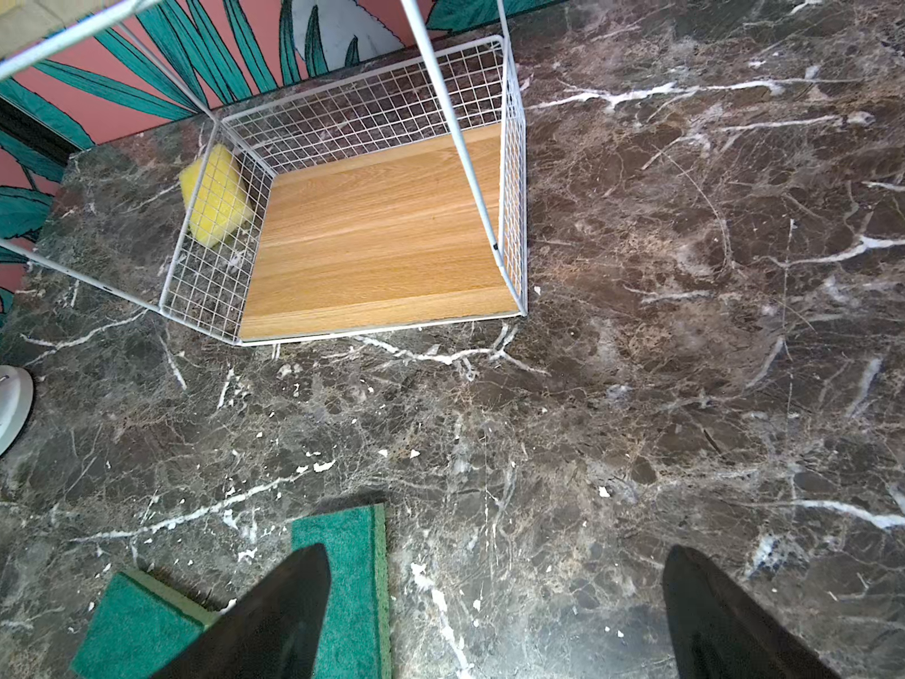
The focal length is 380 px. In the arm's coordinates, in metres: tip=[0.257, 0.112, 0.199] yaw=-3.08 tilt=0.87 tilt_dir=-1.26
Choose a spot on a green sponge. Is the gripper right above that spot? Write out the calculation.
Green sponge: pixel (356, 637)
Spot straight below the gripper: (569, 530)
Gap right in the image ≈ -0.148 m
Gap up in the image ≈ -0.067 m
Image right, in the arm's axes = (cos(yaw), sin(yaw)) = (cos(-3.08), sin(-3.08)) = (-0.998, -0.062)
Image up, in the arm's axes = (-sin(yaw), cos(yaw)) = (0.062, -0.998)
Move = gap right × image right + gap up × image up = -0.148 × (-0.998, -0.062) + (-0.067) × (0.062, -0.998) = (0.144, 0.076) m
Goal = tip + move = (0.257, 0.112) + (0.144, 0.076) = (0.401, 0.188) m
Length of the move = √(0.144² + 0.076²) = 0.163 m
Lined up (within 0.02 m)? 0.163 ≥ 0.02, so no
